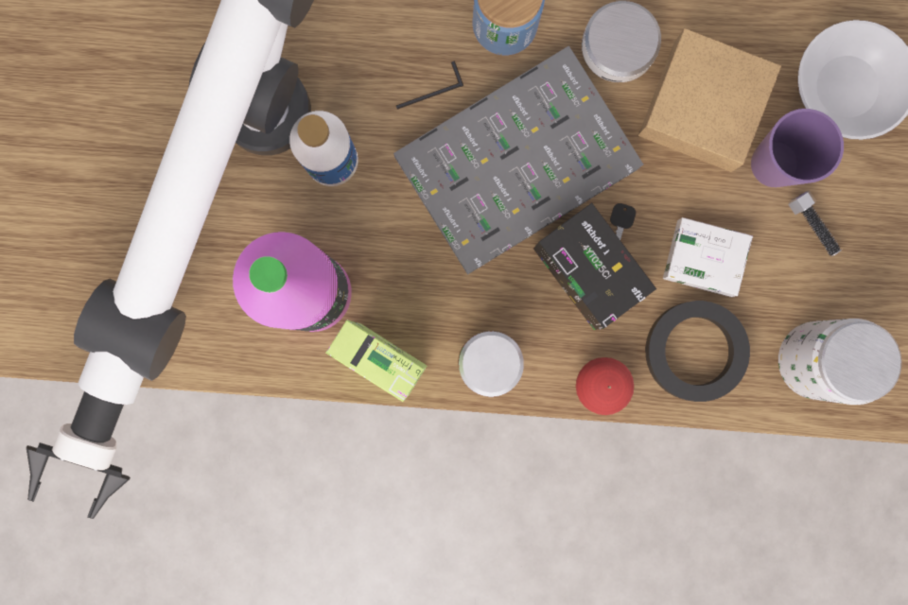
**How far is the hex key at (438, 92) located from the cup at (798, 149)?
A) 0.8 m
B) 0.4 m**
B) 0.4 m

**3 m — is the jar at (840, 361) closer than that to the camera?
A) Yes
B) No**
A) Yes

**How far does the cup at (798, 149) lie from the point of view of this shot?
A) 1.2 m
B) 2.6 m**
A) 1.2 m

